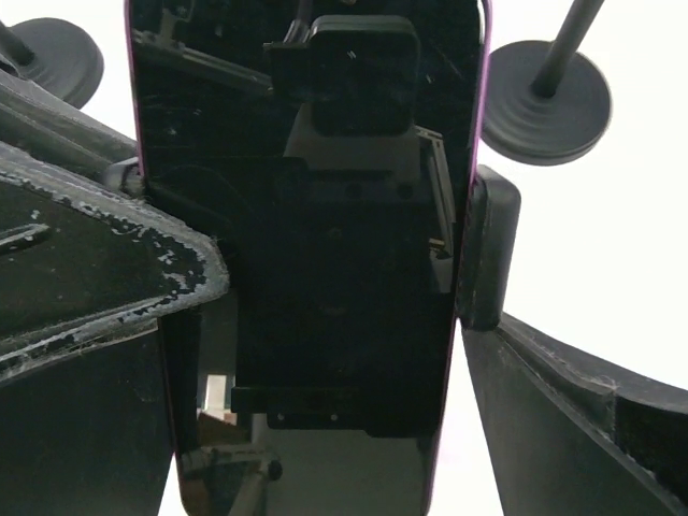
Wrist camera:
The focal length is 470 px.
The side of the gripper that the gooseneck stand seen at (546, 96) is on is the right.
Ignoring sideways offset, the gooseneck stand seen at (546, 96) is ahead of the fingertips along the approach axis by 0.24 metres.
